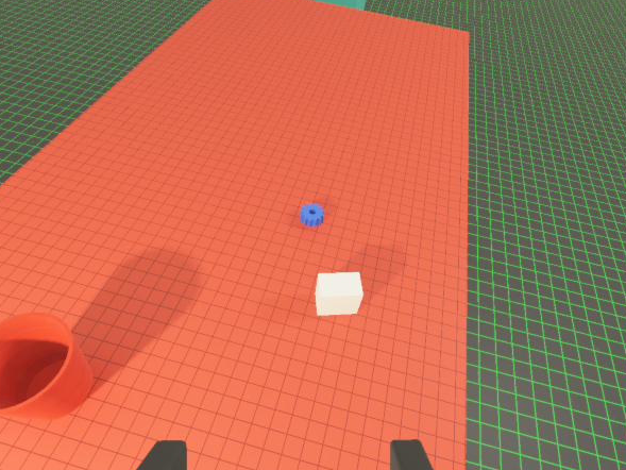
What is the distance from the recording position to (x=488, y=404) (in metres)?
1.01

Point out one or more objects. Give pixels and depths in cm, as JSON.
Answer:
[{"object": "gear", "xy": [311, 215], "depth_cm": 50.9}, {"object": "block", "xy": [338, 294], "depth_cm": 40.3}, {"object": "cup", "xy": [23, 370], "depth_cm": 35.9}]

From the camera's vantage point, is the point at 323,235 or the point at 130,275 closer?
the point at 130,275

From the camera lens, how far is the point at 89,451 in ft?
1.11

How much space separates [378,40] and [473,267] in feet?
2.67

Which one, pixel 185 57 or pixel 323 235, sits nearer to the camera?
pixel 323 235

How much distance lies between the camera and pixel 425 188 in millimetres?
578

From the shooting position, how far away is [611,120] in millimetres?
1948

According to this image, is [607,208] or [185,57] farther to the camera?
[607,208]

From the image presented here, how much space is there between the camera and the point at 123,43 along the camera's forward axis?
6.728ft

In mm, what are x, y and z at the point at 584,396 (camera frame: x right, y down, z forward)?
(775, 459, 1041)

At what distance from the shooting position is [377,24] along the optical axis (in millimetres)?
926

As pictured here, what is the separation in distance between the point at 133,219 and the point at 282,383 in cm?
29.1

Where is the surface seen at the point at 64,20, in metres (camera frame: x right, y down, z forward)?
(-1.371, -1.185, 2.150)

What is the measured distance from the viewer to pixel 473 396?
40.26 inches

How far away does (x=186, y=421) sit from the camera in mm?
358

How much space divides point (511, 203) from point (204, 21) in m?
1.28

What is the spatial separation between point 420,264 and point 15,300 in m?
0.47
